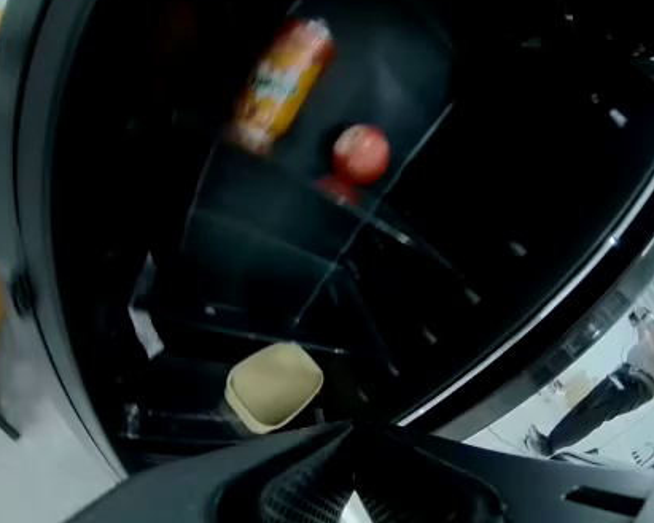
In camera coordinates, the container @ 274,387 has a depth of 37.8 centimeters.
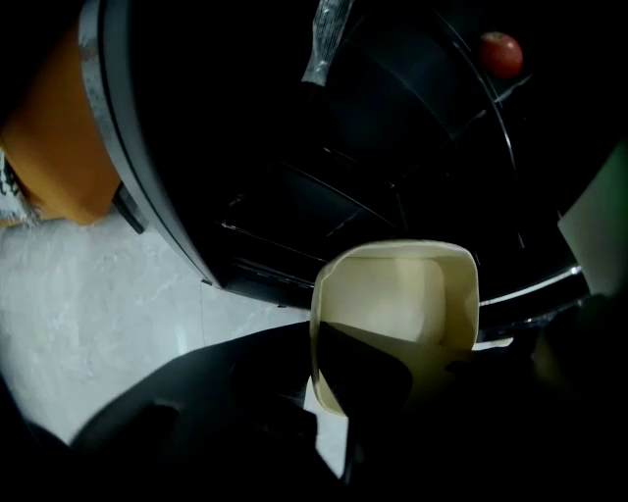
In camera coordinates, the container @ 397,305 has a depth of 12.7 centimeters.
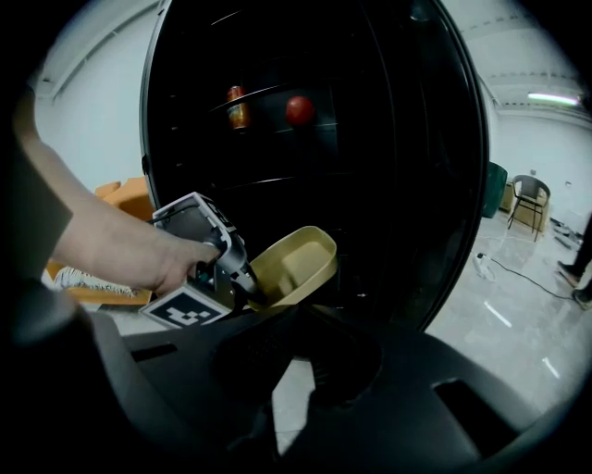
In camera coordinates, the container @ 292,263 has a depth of 27.4 centimeters.
